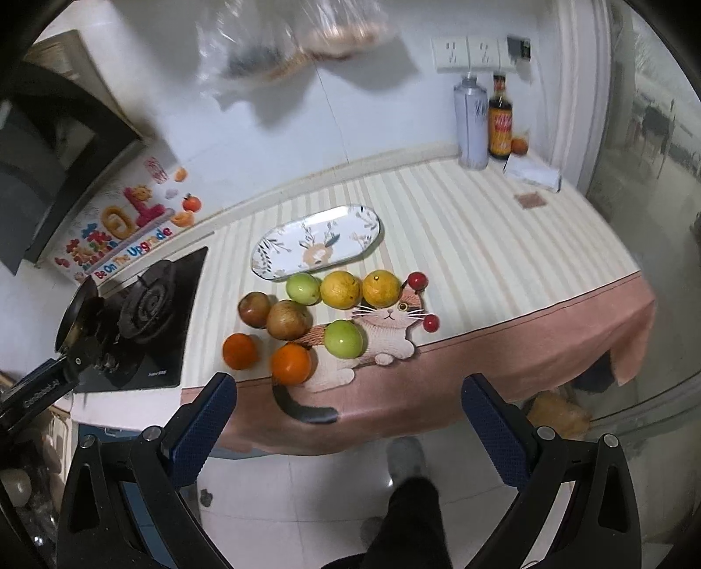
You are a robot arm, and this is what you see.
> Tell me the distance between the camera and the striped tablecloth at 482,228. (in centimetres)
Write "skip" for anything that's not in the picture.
around 47.9 centimetres
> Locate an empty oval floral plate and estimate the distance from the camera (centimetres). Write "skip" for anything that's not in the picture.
316,243, 56.0 centimetres
